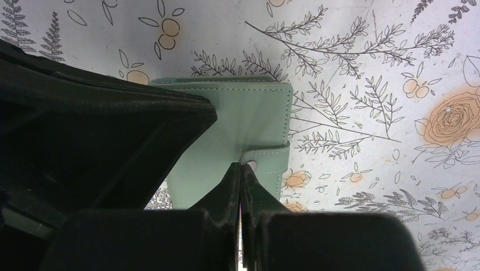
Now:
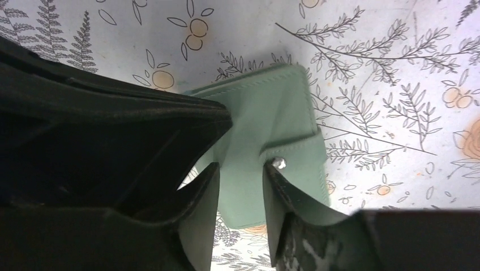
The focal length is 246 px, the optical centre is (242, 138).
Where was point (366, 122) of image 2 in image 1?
[336, 113]
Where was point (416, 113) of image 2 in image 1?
[381, 103]
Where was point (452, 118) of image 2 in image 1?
[413, 108]
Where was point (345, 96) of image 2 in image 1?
[315, 90]
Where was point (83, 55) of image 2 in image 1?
[54, 56]
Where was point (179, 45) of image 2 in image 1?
[152, 44]
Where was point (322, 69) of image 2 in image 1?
[292, 65]
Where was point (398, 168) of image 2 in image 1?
[368, 156]
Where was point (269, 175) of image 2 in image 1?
moved
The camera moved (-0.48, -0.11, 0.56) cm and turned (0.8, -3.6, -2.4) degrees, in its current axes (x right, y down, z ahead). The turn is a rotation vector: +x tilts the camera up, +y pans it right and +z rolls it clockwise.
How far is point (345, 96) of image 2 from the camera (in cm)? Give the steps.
In image 1: (315, 90)
Lens distortion: small
Corrected for the turn = (315, 90) rotated by (-0.8, 3.6, 2.4) degrees = (334, 96)
Disparity in x = 334 - 345 = -11 px
Pixels from centre = 334 - 242 = 92 px
Depth = (focal length * move right - pixels from centre * move ahead) / disparity = (246 * (-0.48) - 92 * 0.56) / (-11) = (-118.08 - 51.52) / (-11) = -169.6 / (-11) = 15.4 cm
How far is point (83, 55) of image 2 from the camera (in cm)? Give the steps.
In image 1: (54, 56)
Lens distortion: small
Corrected for the turn = (54, 56) rotated by (-0.8, 3.6, 2.4) degrees = (81, 56)
Disparity in x = 81 - 83 = -2 px, too small to triangulate
Depth ~ 13.8 cm
